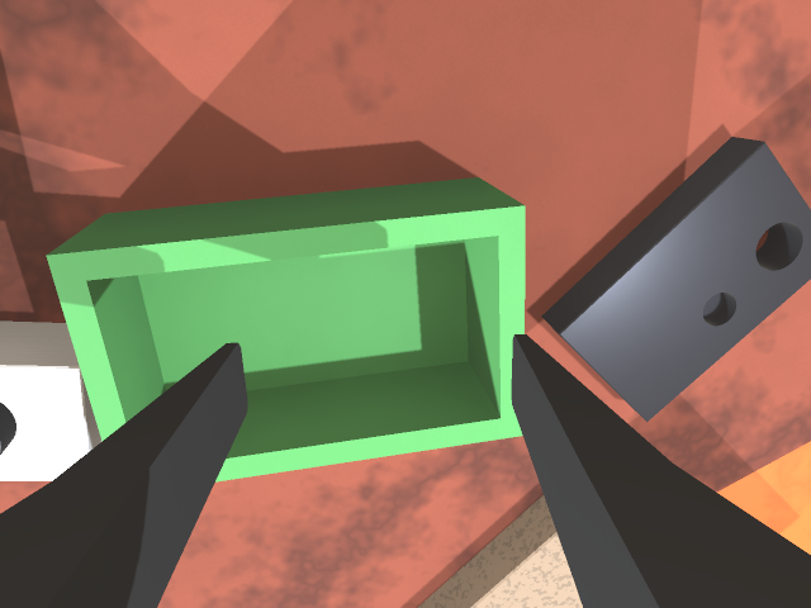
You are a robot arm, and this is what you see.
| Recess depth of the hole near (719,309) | 0.7 centimetres |
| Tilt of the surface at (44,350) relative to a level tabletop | 90° |
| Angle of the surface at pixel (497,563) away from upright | 0° |
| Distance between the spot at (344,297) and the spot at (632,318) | 11.1 centimetres |
